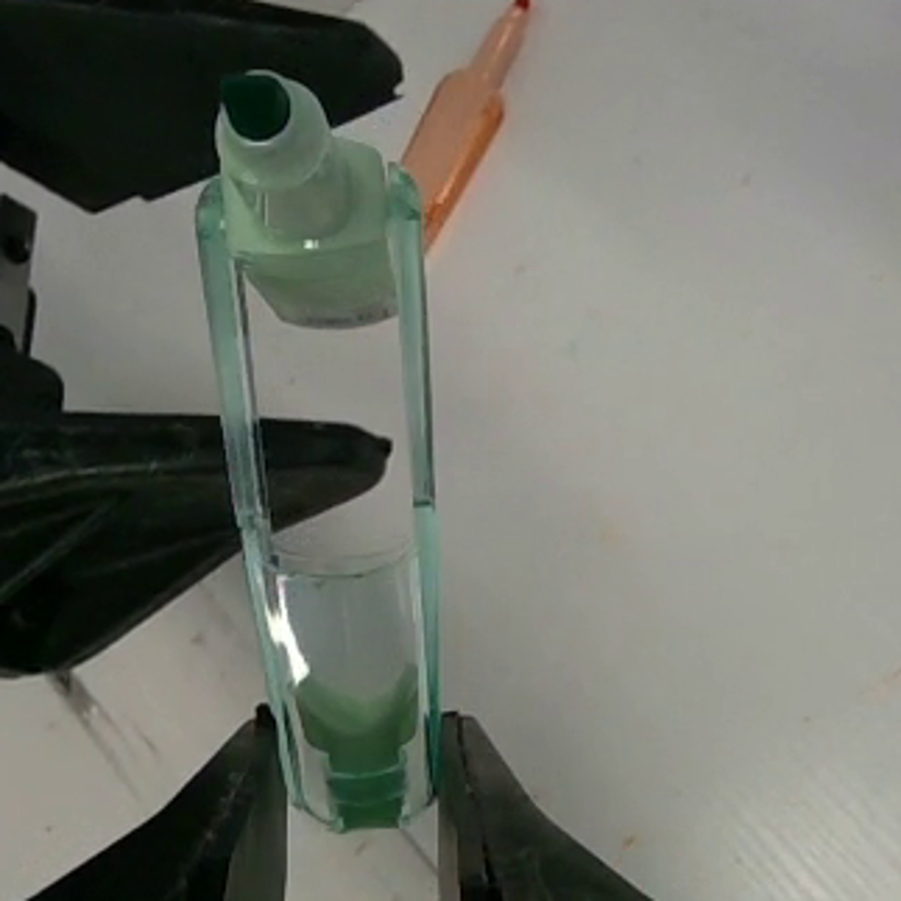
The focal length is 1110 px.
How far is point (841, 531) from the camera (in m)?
0.34
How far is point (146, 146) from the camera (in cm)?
18.9
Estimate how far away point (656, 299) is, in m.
0.36
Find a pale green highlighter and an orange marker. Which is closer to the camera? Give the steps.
Pale green highlighter: pixel (308, 218), depth ≈ 12.5 cm
Orange marker: pixel (464, 115), depth ≈ 38.4 cm
Comparison: 12.5 < 38.4
Closer to the camera: pale green highlighter
